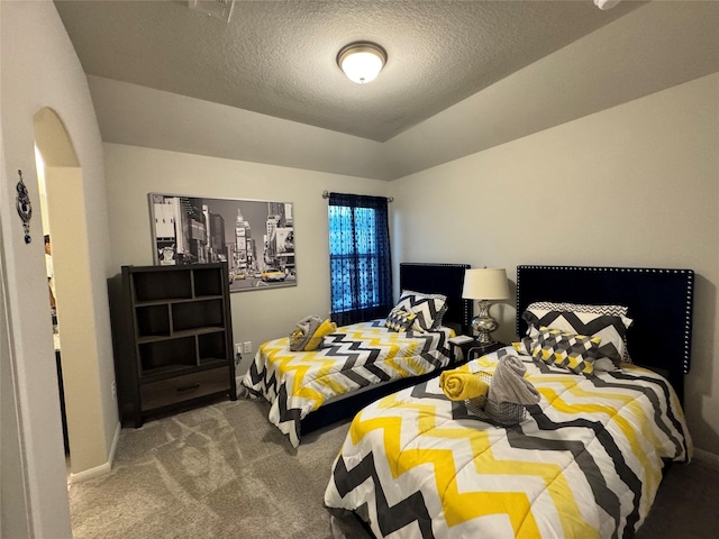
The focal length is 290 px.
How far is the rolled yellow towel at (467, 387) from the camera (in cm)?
136.8
